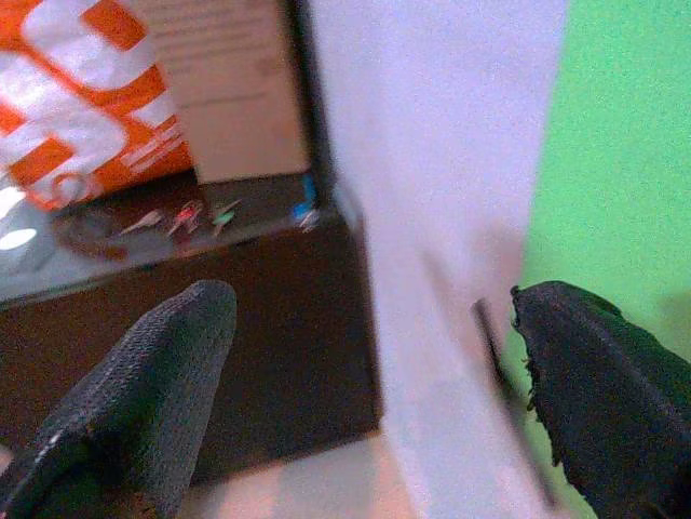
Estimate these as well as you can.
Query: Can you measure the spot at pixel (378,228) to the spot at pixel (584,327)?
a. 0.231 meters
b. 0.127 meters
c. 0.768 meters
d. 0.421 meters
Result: d
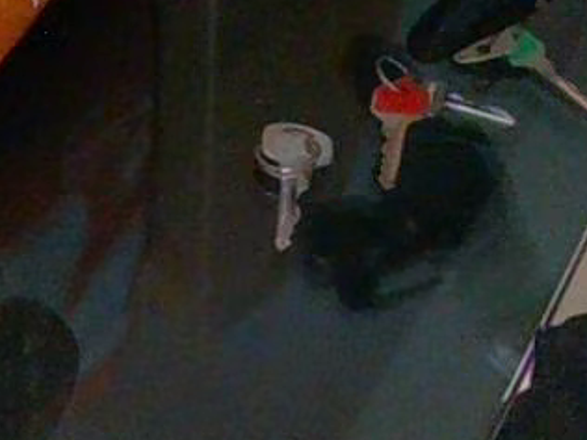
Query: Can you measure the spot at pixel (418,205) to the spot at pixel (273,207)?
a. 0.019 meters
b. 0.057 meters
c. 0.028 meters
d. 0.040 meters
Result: b
